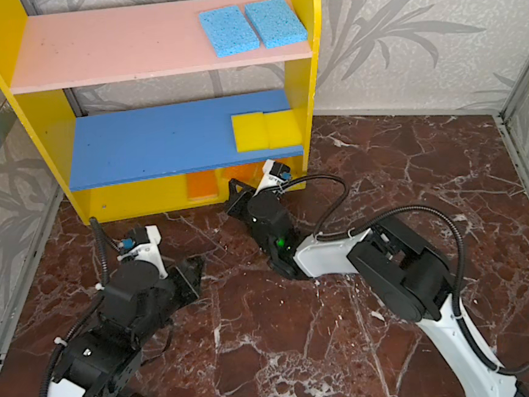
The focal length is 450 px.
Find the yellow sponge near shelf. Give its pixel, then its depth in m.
(284, 130), 0.974 m
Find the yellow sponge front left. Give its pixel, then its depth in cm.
(252, 134), 96.7 cm
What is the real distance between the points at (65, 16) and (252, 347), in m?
0.709
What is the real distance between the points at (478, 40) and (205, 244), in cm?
82.3
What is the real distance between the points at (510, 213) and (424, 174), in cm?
21.1
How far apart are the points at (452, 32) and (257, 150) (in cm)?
56.5
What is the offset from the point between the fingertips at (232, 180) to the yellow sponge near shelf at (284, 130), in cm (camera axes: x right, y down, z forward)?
11.4, -10.8, -1.9
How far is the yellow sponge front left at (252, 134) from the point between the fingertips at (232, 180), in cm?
11.3
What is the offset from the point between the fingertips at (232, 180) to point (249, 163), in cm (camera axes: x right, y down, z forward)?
3.8, -3.7, -2.7
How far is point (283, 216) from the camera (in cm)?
79.1
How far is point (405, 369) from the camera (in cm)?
82.5
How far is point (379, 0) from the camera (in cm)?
102.6
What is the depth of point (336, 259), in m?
0.698
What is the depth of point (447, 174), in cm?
111.4
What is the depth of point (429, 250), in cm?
62.5
